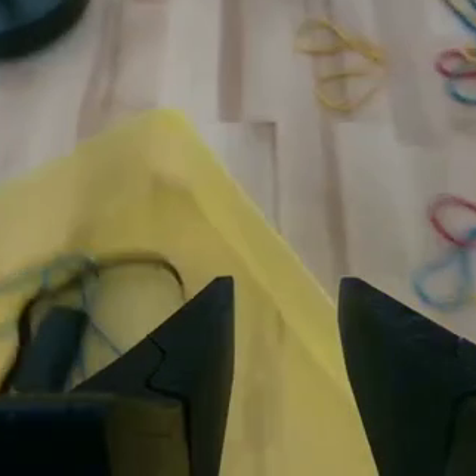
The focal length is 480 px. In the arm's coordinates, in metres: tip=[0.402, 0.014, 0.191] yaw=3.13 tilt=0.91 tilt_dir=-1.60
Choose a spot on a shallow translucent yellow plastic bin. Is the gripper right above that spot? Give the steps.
Shallow translucent yellow plastic bin: at (141, 194)
Spot straight below the gripper: (261, 422)
Error right in the picture ≈ -0.079 m
Error up in the picture ≈ 0.141 m
Picture right, in the arm's axes = (cos(yaw), sin(yaw)) = (cos(3.13), sin(3.13)) = (-1.000, 0.012)
Picture up, in the arm's axes = (-sin(yaw), cos(yaw)) = (-0.012, -1.000)
Move = error right × picture right + error up × picture up = -0.079 × (-1.000, 0.012) + 0.141 × (-0.012, -1.000) = (0.077, -0.142) m
New position = tip + move = (0.402, 0.014) + (0.077, -0.142) = (0.479, -0.128) m
Length of the move = √(0.077² + (-0.142)²) = 0.162 m
Lined up (within 0.02 m)? 0.162 ≥ 0.02, so no
